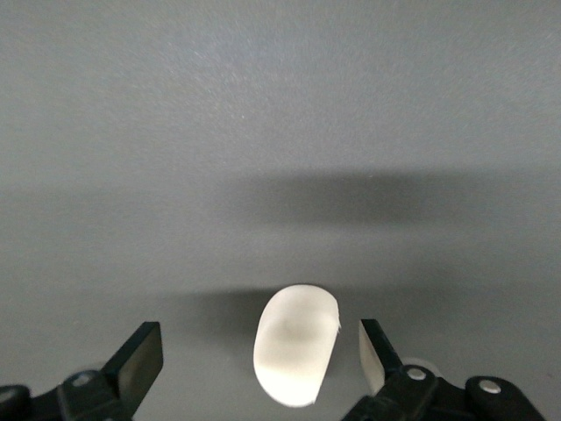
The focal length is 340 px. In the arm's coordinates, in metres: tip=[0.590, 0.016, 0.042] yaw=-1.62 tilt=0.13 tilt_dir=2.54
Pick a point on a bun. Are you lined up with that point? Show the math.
Bun: pixel (297, 344)
Spot straight below the gripper: (269, 310)
Offset right in the picture ≈ 0.017 m
Offset up in the picture ≈ -0.013 m
Picture right, in the arm's axes = (cos(yaw), sin(yaw)) = (cos(-1.62), sin(-1.62)) = (-0.049, -0.999)
Picture up, in the arm's axes = (-sin(yaw), cos(yaw)) = (0.999, -0.049)
Move = offset right × picture right + offset up × picture up = 0.017 × (-0.049, -0.999) + (-0.013) × (0.999, -0.049) = (-0.014, -0.016) m
Goal = tip + move = (0.590, 0.016) + (-0.014, -0.016) = (0.576, 0.000) m
Distance to move = √((-0.014)² + (-0.016)²) = 0.021 m
Lined up (within 0.02 m)? 0.021 ≥ 0.02, so no
